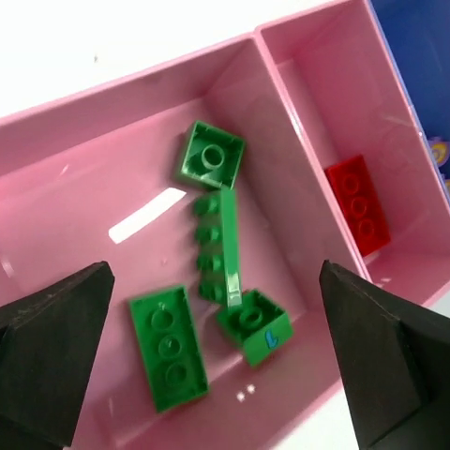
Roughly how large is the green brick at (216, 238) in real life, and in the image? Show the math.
Physical size: about 6.1 cm
Endpoints: (214, 192), (221, 304)
Size in pixels = sqrt((221 - 214)^2 + (304 - 192)^2) = 112 px
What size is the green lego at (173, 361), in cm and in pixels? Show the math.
Physical size: about 6.3 cm
Endpoints: (156, 292), (184, 402)
Size in pixels = sqrt((184 - 156)^2 + (402 - 292)^2) = 114 px
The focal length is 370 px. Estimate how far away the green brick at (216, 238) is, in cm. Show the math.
Distance = focal length * physical size / size in pixels = 370 * 6.1 / 112 = 20.2 cm
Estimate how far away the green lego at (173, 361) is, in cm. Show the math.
Distance = focal length * physical size / size in pixels = 370 * 6.3 / 114 = 20.4 cm
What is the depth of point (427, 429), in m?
0.074
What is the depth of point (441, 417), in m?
0.068
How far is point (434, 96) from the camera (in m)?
0.261
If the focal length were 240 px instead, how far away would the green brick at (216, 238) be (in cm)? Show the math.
Distance = focal length * physical size / size in pixels = 240 * 6.1 / 112 = 13.1 cm
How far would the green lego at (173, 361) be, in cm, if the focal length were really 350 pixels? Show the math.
Distance = focal length * physical size / size in pixels = 350 * 6.3 / 114 = 19.3 cm
